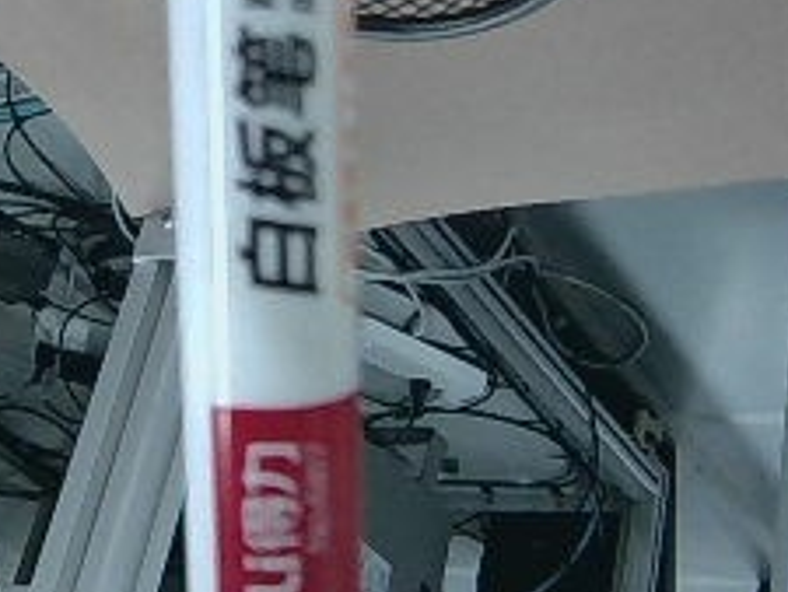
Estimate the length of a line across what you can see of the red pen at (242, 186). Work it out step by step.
Physical size ~ 1.2 cm
Endpoints: (172, 188), (340, 184)
Size in the image = sqrt((340 - 172)**2 + (188 - 184)**2) = 168 px
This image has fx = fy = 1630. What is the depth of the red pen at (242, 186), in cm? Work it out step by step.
Depth = focal length * physical size / size in the image = 1630 * 1.2 / 168 = 11.6 cm
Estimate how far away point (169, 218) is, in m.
0.606
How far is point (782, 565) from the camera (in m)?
1.070
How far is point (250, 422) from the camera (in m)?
0.120
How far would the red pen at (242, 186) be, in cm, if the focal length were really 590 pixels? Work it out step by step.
Depth = focal length * physical size / size in the image = 590 * 1.2 / 168 = 4.2 cm
